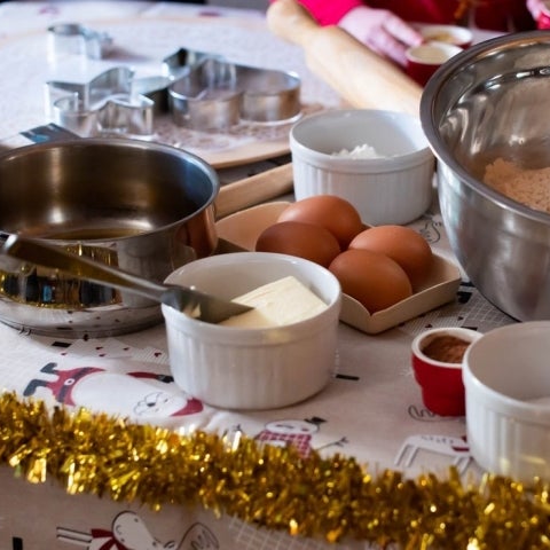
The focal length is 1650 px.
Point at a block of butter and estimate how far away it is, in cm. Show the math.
Location: (276, 305)
Opposite edges: (220, 323), (316, 296)
Apparent size = √((316 - 220)² + (323 - 296)²) = 100 px
Actual size ≈ 5.8 cm
Distance = focal length × actual size / apparent size = 1650 × 5.8 / 100 = 95.7 cm
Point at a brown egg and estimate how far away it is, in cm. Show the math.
Location: (299, 242)
Opposite edges: (259, 235), (339, 248)
Apparent size = √((339 - 259)² + (248 - 235)²) = 81 px
Actual size ≈ 5.2 cm
Distance = focal length × actual size / apparent size = 1650 × 5.2 / 81 = 105.9 cm
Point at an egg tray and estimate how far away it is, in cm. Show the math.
Location: (351, 306)
Opposite edges: (218, 221), (449, 301)
Apparent size = √((449 - 218)² + (301 - 221)²) = 244 px
Actual size ≈ 15.7 cm
Distance = focal length × actual size / apparent size = 1650 × 15.7 / 244 = 106.2 cm
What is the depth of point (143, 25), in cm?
157.5
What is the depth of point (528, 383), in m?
0.95
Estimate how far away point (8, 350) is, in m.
1.00
